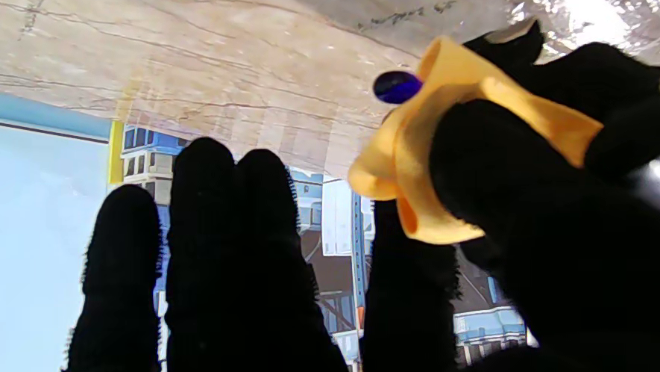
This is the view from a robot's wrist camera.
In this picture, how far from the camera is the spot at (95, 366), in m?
0.091 metres.

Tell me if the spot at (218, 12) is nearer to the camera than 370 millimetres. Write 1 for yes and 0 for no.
1

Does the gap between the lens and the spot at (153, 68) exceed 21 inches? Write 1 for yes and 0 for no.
0

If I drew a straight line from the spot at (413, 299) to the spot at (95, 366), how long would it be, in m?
0.079 metres.

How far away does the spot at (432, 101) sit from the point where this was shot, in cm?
9.6 centimetres.

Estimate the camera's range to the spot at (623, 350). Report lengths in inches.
2.1 inches.

